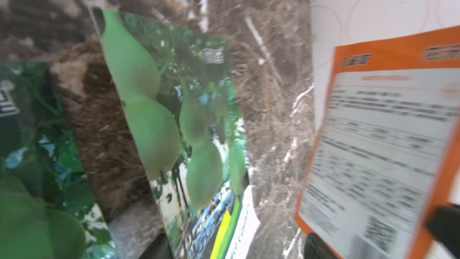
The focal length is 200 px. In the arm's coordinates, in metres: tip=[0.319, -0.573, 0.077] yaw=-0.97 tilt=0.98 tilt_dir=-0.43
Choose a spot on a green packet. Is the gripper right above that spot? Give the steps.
Green packet: pixel (38, 255)
Going straight down, the gripper lands at: (170, 213)
Offset right in the picture ~ -0.062 m
Offset up in the picture ~ 0.006 m, ignoring height (the point only appears below the landing spot because of the viewpoint)
Picture right, in the arm's axes = (cos(yaw), sin(yaw)) = (cos(-0.97), sin(-0.97)) = (0.565, -0.825)
Picture up, in the arm's axes = (-sin(yaw), cos(yaw)) = (0.825, 0.565)
Move = offset right * picture right + offset up * picture up = -0.062 * (0.565, -0.825) + 0.006 * (0.825, 0.565) = (-0.030, 0.055) m
Target = tip + move = (0.319, -0.573) + (-0.030, 0.055) = (0.289, -0.518) m
Distance to move = sqrt((-0.030)**2 + 0.055**2) = 0.063 m
Lined up (within 0.02 m)? 0.063 >= 0.02, so no
